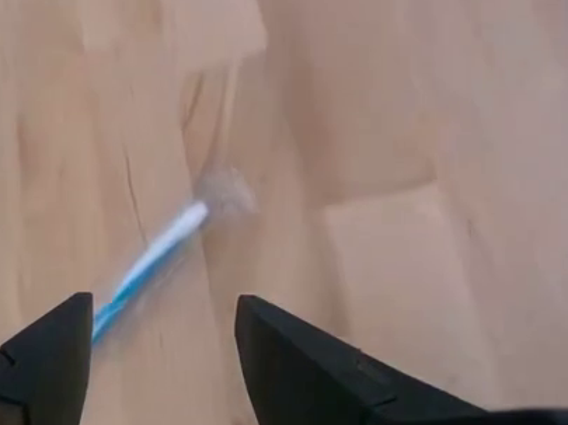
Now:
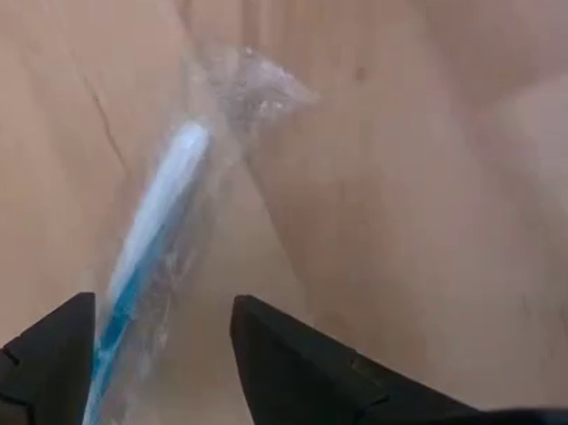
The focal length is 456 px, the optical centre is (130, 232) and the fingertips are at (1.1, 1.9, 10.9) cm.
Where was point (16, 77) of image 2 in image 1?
[86, 136]
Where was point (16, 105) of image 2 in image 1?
[82, 151]
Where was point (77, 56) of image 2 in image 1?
[124, 137]
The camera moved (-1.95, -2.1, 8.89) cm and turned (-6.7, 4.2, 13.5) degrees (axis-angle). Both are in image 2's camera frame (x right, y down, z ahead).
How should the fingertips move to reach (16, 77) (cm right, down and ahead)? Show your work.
Match in image 1: (86, 136)
Lens distortion: small, but the shift is too small to rely on once the turn is undone
Depth ≈ 13.4 cm
Right of the camera = (x - centre x) * depth / focal length = (16 - 130) * 13.4 / 456 = -3.4 cm
Down from the camera = (y - centre y) * depth / focal length = (77 - 232) * 13.4 / 456 = -4.6 cm
From the fingertips = (right, down, depth) - fingertips = (-3.4, -4.6, 13.4) - (1.1, 1.9, 10.9) = (-4.5, -6.5, 2.5) cm
If I closed now, would that point be between the fingertips? no
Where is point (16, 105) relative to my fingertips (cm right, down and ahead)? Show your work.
Match in image 1: (82, 151)
Lens distortion: small
Without the rotation = (82, 151) rotated by (6.7, -4.2, -13.5) degrees = (22, 112)
Parallax in y = 112 - 105 = 7 px, too small to triangulate
Depth ≈ 13.4 cm
Right of the camera = (x - centre x) * depth / focal length = (16 - 130) * 13.4 / 456 = -3.4 cm
Down from the camera = (y - centre y) * depth / focal length = (105 - 232) * 13.4 / 456 = -3.7 cm
From the fingertips = (right, down, depth) - fingertips = (-3.4, -3.7, 13.4) - (1.1, 1.9, 10.9) = (-4.5, -5.6, 2.5) cm
If I closed now, would that point be between the fingertips? no
